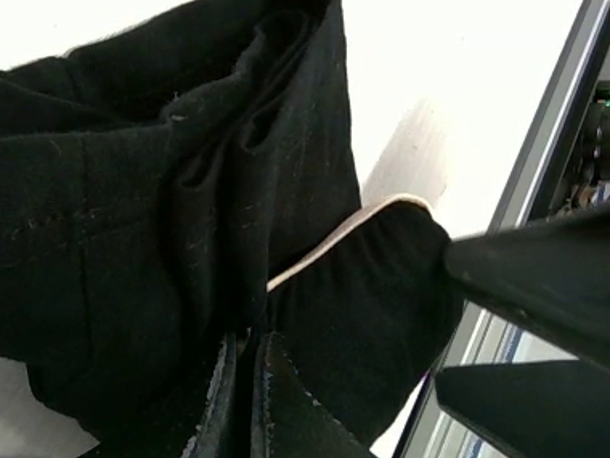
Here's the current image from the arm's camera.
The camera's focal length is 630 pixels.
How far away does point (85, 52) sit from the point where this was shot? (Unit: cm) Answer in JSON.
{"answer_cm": 11.2}
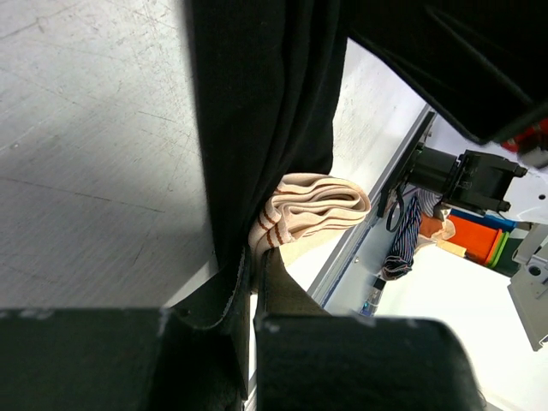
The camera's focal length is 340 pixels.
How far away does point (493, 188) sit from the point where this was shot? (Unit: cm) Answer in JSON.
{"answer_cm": 42.9}
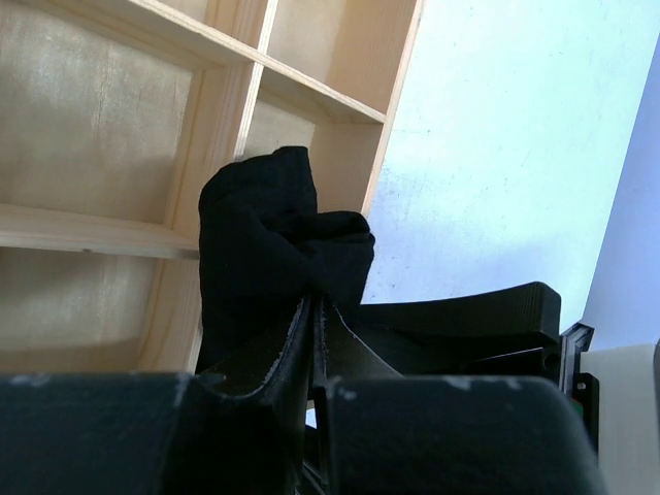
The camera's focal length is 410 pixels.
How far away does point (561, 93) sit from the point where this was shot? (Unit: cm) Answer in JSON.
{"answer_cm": 44.4}
